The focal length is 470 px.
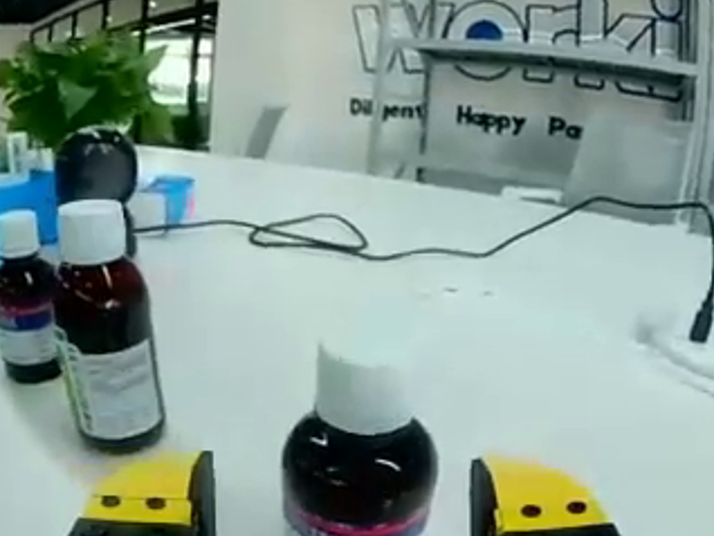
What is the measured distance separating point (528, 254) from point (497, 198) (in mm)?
376

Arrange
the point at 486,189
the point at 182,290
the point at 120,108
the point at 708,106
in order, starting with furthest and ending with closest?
the point at 486,189, the point at 708,106, the point at 120,108, the point at 182,290

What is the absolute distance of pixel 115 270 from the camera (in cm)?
18.1

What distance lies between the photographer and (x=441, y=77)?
2.532m

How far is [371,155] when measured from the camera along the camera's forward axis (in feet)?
7.374

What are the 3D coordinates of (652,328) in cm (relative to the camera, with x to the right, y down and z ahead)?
(25.0, 5.6, 34.7)

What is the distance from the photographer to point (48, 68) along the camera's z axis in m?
0.623

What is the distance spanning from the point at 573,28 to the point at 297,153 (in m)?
1.931

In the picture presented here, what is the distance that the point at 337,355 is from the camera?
4.67 inches

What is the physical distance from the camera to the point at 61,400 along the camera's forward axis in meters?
0.225

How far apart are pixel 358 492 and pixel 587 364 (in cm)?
24.6

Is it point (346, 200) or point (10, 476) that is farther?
point (346, 200)

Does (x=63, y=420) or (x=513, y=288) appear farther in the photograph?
(x=513, y=288)

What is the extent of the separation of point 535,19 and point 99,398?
266.1cm

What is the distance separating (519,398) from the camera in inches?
10.55

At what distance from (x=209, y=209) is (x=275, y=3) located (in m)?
2.747

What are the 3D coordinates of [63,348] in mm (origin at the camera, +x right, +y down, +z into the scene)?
(-126, 37, 175)

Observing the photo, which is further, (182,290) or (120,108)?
(120,108)

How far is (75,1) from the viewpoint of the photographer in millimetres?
4736

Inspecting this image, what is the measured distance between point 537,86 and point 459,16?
616 mm

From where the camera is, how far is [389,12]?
2.050 metres

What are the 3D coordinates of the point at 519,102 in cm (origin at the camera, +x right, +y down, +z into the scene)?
(88.1, -88.5, 234.7)

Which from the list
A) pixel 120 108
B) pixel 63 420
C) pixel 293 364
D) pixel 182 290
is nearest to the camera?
pixel 63 420
